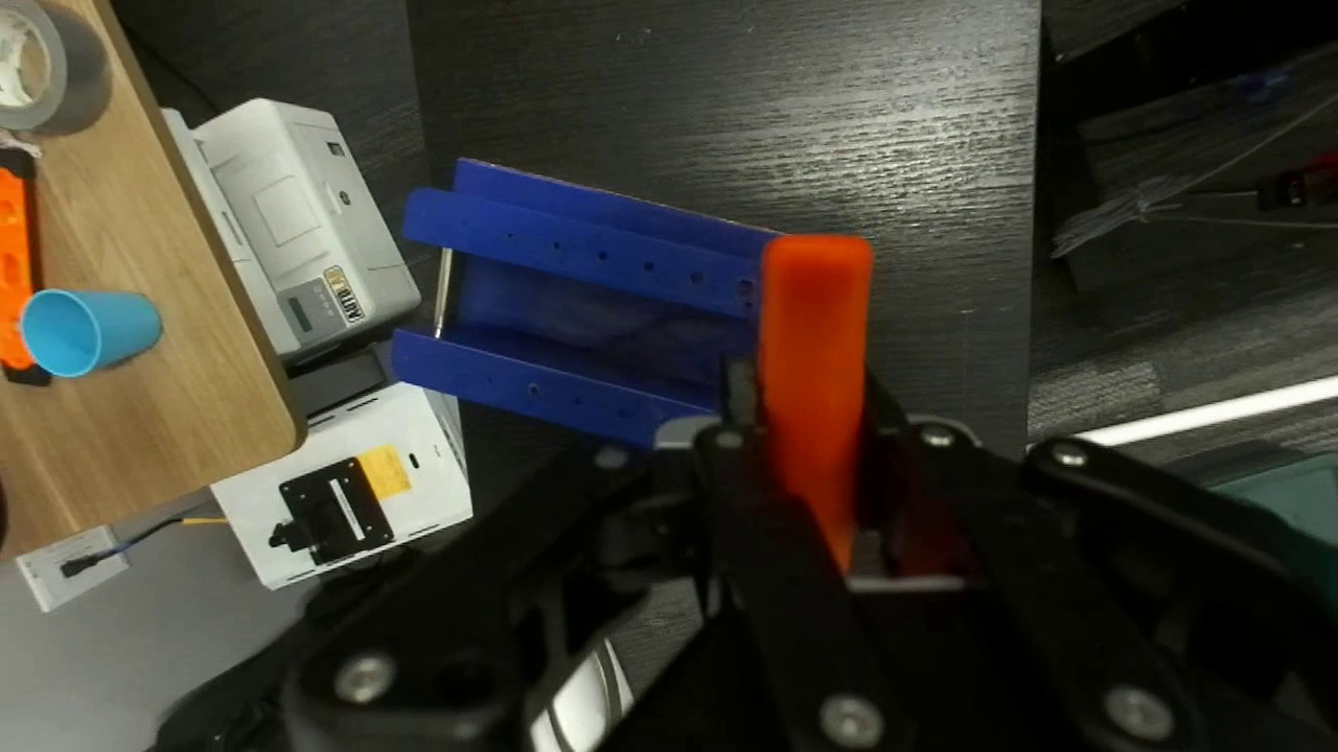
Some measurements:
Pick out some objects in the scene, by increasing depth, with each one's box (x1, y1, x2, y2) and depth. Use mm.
orange tool: [758, 236, 873, 570]; 140 mm
roll of tape: [0, 0, 111, 135]; 658 mm
blue plastic cup: [20, 289, 161, 378]; 717 mm
orange tool: [0, 149, 50, 385]; 738 mm
white box: [211, 382, 472, 589]; 1133 mm
white printer: [163, 99, 421, 361]; 1288 mm

